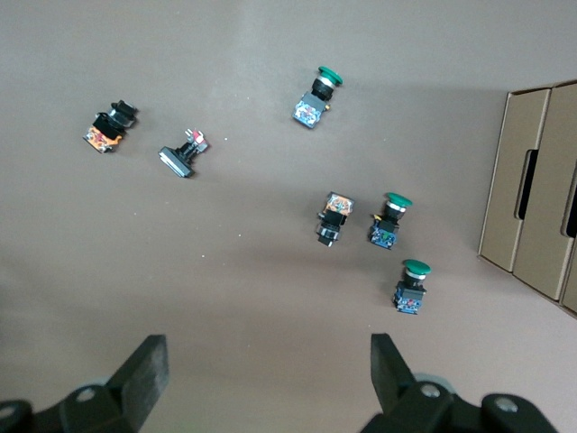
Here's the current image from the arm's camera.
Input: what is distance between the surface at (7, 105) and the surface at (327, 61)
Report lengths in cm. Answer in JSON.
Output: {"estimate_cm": 46.5}
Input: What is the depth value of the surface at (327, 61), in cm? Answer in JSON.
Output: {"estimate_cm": 48.2}
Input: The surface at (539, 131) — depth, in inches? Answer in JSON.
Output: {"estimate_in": 16.6}
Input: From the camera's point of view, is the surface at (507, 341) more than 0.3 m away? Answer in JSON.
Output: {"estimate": true}
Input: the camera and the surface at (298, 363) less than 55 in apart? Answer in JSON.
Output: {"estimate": true}
